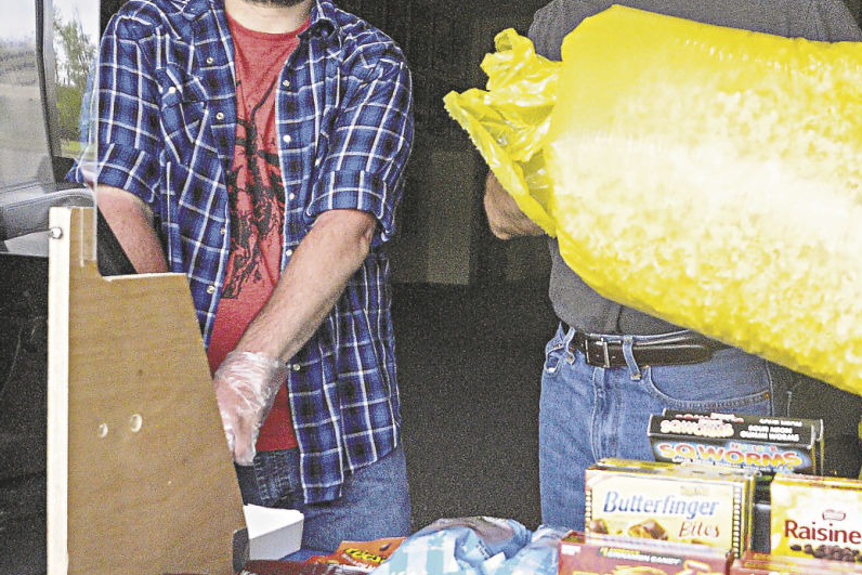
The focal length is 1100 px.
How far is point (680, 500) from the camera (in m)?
0.862
